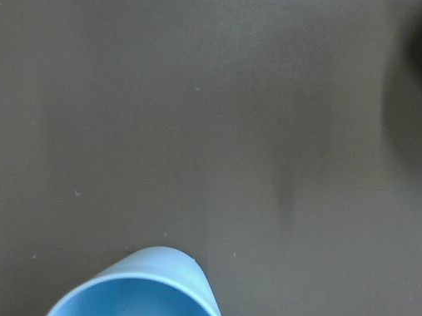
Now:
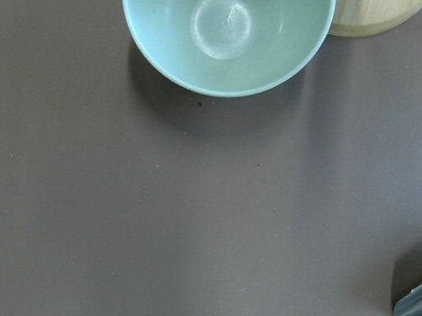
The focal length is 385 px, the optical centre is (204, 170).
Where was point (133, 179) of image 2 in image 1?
[399, 271]
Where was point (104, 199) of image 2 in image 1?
[362, 301]
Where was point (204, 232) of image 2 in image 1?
out of view
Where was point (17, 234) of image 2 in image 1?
out of view
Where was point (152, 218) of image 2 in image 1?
out of view
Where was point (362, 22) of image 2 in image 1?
out of view
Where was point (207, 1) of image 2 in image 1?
out of view
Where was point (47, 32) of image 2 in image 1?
[267, 84]
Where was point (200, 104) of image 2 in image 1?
out of view
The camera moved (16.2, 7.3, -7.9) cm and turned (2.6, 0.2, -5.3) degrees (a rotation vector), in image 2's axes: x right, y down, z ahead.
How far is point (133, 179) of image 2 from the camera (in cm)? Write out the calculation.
Match in image 1: (399, 271)
Lens distortion: small
Corrected for the turn = (399, 271) rotated by (-2.6, -0.2, 5.3) degrees = (389, 308)
Parallax in x = 389 - 133 = 256 px
Pixels from centre = 389 - 204 = 185 px
Depth = (focal length × move right - pixels from centre × move ahead) / parallax = (385 × 16.2 - 185 × (-7.9)) / 256 = (6237 - (-1461.5)) / 256 = 7698.5 / 256 = 30.1 cm
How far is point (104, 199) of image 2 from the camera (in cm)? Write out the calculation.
Match in image 1: (362, 301)
Lens distortion: small
Corrected for the turn = (362, 301) rotated by (-2.6, -0.2, 5.3) degrees = (349, 335)
Parallax in x = 349 - 104 = 245 px
Pixels from centre = 349 - 204 = 145 px
Depth = (focal length × move right - pixels from centre × move ahead) / parallax = (385 × 16.2 - 145 × (-7.9)) / 245 = (6237 - (-1145.5)) / 245 = 7382.5 / 245 = 30.1 cm
